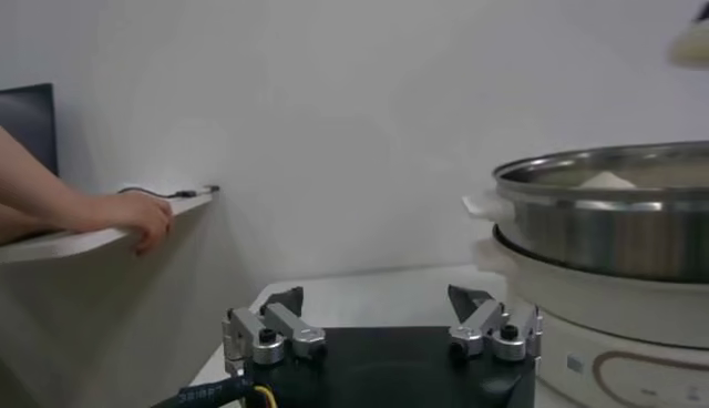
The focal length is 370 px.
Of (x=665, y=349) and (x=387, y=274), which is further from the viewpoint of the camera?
(x=387, y=274)

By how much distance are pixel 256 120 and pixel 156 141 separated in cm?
21.4

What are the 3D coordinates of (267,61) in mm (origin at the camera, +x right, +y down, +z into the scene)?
(-169, -272, 678)

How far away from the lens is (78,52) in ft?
2.303

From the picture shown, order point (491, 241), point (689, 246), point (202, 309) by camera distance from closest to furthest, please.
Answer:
point (689, 246) → point (491, 241) → point (202, 309)

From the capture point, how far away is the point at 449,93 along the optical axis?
26.23 inches

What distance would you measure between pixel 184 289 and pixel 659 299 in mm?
812

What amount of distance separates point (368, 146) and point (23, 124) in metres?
0.673

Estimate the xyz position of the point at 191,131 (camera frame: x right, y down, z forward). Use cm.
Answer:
(-33.1, -15.0, 71.9)

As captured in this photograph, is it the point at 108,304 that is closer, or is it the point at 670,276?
the point at 670,276

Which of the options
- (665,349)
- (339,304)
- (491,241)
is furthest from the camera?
(339,304)

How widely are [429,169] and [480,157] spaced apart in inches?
3.83

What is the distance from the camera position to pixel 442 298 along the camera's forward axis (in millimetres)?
607

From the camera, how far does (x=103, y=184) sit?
75.9 cm

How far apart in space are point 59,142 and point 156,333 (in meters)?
0.458

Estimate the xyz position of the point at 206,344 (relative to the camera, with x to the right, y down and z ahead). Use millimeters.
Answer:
(-344, 310, 822)

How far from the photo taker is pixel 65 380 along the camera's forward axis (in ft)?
2.869

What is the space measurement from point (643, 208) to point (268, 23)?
640 millimetres

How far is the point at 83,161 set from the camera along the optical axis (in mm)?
751

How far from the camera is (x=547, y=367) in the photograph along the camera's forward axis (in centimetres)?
36.9

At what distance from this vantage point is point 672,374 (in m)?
0.289

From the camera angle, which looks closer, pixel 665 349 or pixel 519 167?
pixel 665 349

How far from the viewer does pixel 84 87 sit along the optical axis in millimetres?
717
